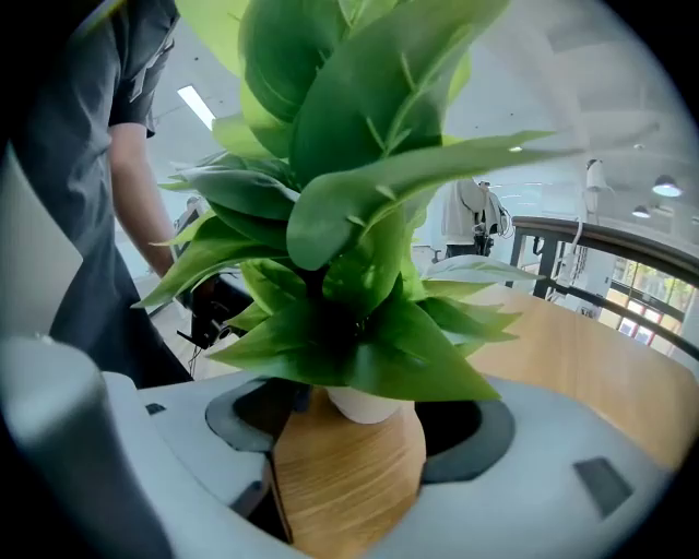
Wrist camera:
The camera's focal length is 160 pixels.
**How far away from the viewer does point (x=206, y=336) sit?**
Maybe 0.148 m.

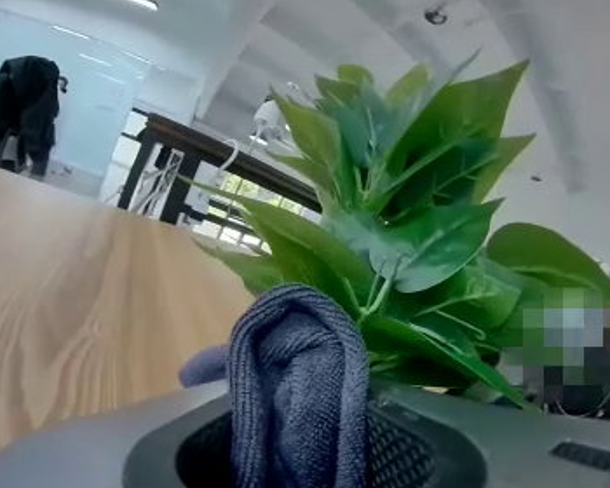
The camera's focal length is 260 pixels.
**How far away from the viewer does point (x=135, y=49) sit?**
Maybe 3.405 m.

